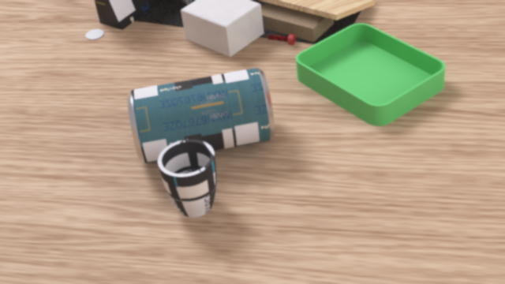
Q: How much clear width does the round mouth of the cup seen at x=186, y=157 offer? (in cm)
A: 4
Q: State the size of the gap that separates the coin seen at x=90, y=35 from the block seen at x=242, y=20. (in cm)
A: 10
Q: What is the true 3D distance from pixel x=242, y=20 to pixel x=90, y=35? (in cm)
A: 19
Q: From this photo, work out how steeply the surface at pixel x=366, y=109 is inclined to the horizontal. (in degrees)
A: 90
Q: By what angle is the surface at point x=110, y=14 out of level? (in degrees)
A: 89
